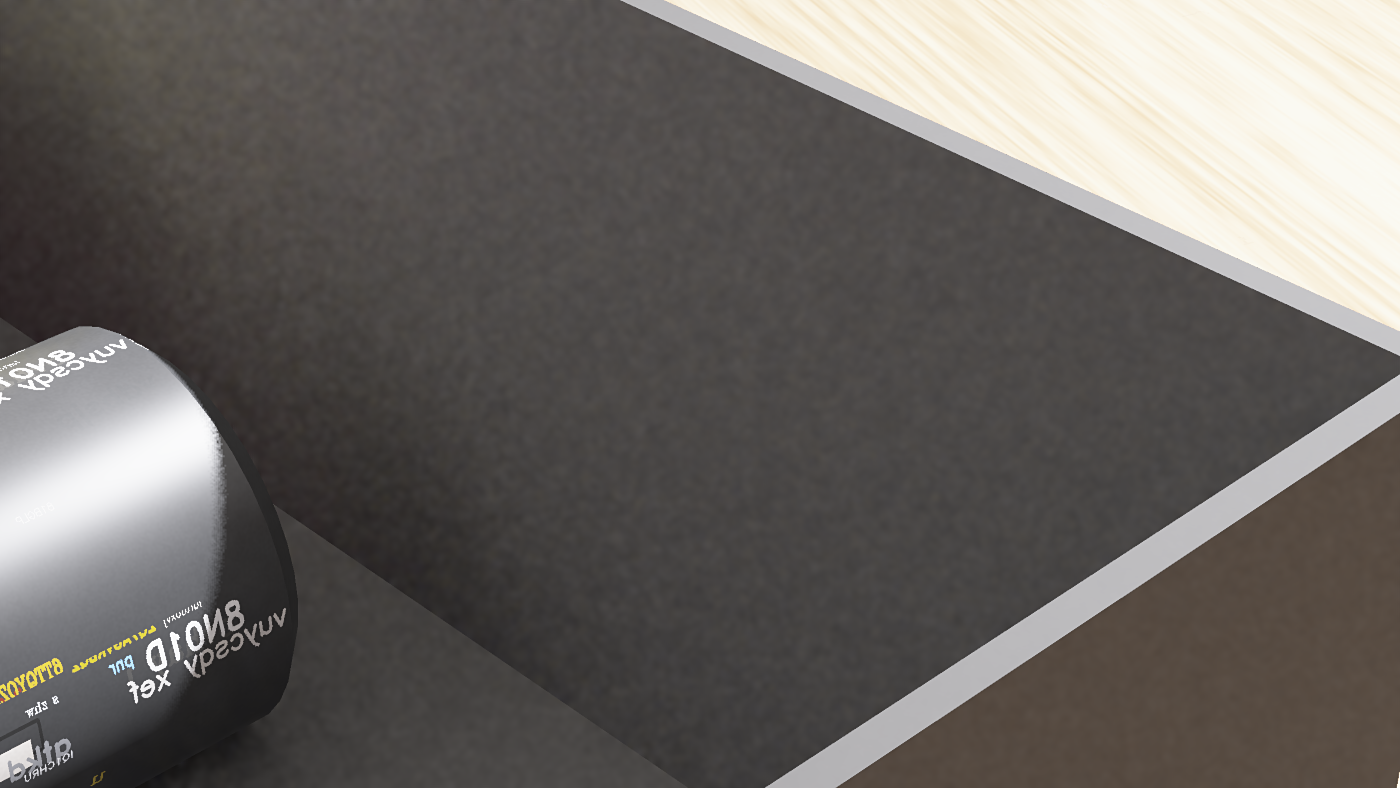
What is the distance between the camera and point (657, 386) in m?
0.530

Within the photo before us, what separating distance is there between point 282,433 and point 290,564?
9.4 centimetres

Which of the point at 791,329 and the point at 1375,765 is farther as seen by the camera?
the point at 791,329

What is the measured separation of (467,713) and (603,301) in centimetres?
10.8

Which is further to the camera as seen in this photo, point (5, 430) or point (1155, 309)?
point (5, 430)

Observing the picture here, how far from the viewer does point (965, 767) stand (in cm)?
34.1

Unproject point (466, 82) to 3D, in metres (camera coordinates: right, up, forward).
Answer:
(-0.044, 0.058, 0.537)

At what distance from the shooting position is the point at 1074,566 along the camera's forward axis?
46.5 centimetres

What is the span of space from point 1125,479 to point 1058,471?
14 mm

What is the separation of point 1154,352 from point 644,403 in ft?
0.423

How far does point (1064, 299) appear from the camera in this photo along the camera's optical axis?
1.454ft

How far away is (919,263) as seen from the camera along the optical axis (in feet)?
1.524

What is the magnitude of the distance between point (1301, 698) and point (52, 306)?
1.281ft

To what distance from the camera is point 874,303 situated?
0.476m

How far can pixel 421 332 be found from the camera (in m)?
0.582

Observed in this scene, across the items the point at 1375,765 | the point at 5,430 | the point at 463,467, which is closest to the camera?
the point at 1375,765

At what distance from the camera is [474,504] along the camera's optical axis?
1.946ft

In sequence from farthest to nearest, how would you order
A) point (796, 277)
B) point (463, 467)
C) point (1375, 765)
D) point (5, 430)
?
point (463, 467) > point (5, 430) > point (796, 277) > point (1375, 765)

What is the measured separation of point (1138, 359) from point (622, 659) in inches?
6.73

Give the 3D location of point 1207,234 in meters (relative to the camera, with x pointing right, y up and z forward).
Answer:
(0.136, 0.043, 0.769)

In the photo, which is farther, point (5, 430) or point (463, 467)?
point (463, 467)

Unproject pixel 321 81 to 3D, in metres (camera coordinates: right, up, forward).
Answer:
(-0.076, 0.062, 0.574)

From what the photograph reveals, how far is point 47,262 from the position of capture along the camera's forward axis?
694mm
